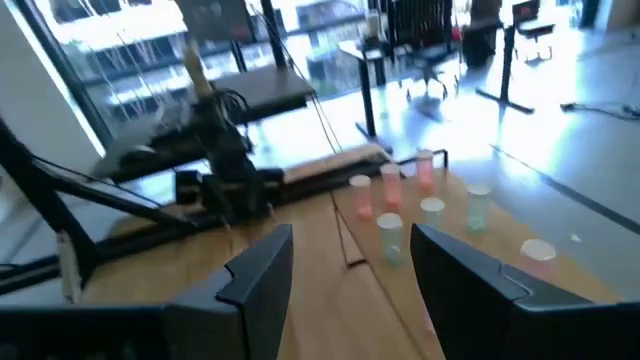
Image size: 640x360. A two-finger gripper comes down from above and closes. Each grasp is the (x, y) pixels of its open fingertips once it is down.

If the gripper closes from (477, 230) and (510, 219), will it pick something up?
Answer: No

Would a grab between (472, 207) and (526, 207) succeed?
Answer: No

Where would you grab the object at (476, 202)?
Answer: [[451, 210], [503, 209]]

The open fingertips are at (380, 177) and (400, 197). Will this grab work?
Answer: Yes

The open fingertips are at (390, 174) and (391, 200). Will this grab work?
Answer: Yes

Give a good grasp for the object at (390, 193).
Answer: [[375, 187], [408, 185]]

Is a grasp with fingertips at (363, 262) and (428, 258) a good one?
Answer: No

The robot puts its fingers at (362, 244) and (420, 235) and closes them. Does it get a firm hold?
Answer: Yes

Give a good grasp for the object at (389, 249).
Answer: [[371, 241], [411, 238]]

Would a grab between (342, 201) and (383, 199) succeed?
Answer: Yes

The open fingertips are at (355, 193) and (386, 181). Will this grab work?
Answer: No

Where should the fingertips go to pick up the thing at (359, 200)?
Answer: [[345, 204], [378, 192]]

